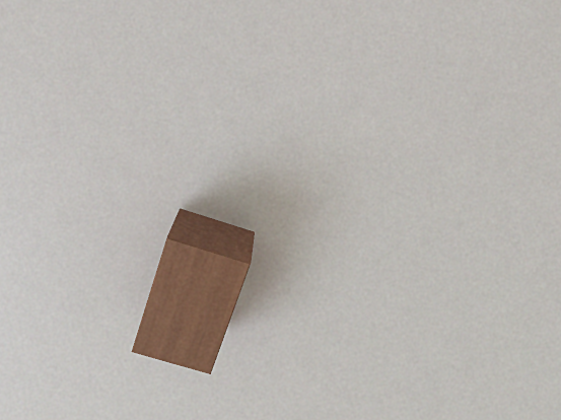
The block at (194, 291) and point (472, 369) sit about one hundred eighteen millimetres from each other.
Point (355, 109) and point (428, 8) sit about forty millimetres from each other.
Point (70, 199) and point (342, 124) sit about one hundred millimetres from each other.
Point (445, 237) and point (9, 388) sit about one hundred seventy-nine millimetres from each other.
